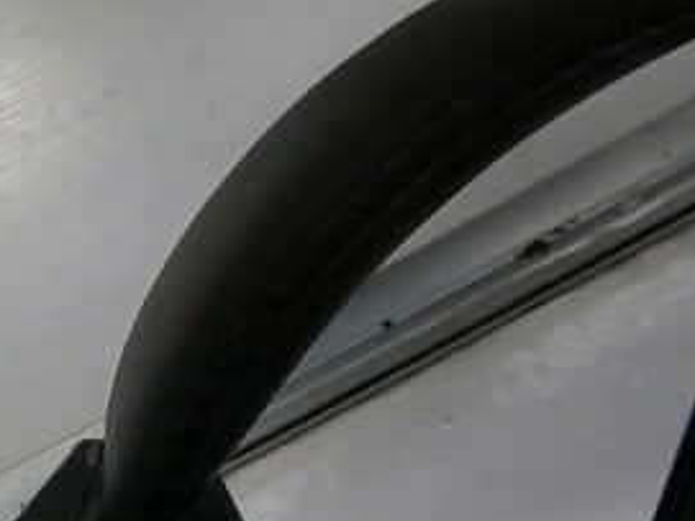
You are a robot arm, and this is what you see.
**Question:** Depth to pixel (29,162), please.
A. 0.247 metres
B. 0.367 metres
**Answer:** B

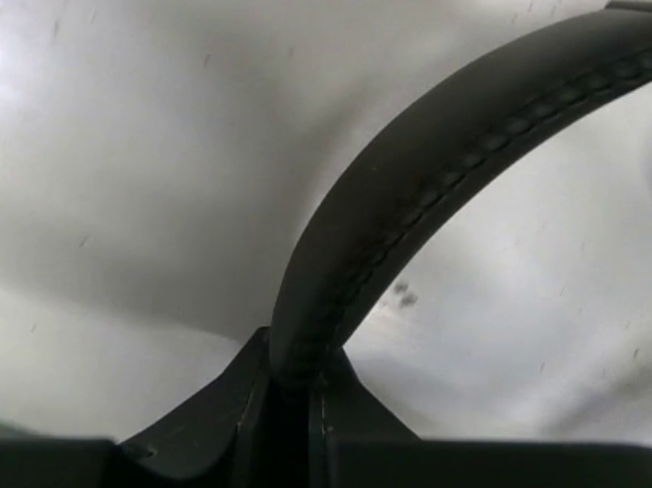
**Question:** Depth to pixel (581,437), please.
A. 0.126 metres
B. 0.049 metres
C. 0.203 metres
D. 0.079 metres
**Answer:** C

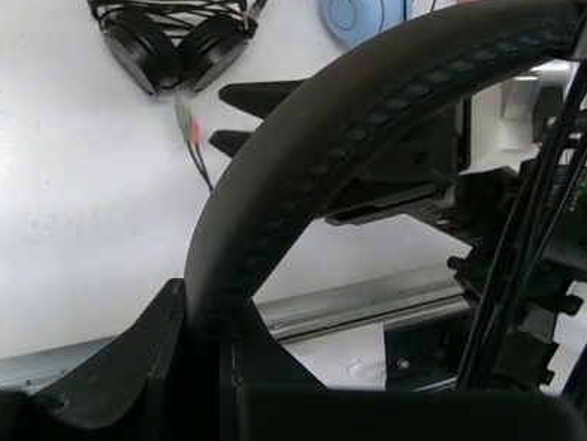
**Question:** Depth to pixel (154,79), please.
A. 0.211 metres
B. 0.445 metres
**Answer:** B

